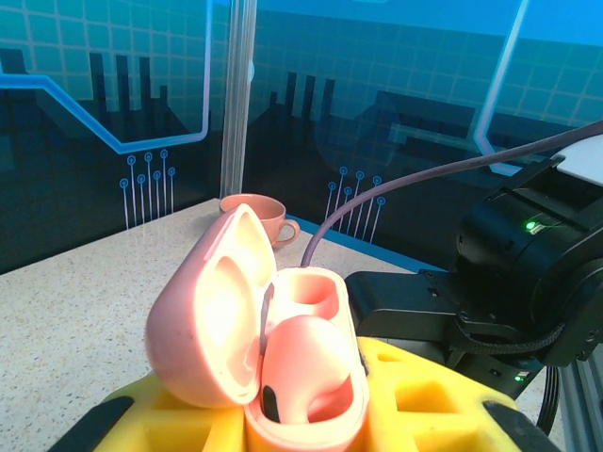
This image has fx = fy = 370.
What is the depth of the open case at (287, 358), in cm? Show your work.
Real size ~ 3.9 cm
Endpoints: (175, 273), (365, 418)
Size in pixels = sqrt((365 - 175)**2 + (418 - 273)**2) = 239 px
Depth = focal length * real size / size in pixels = 370 * 3.9 / 239 = 6.0 cm
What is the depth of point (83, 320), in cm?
45.0
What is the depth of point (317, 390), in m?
0.061
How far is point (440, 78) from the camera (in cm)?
62.6
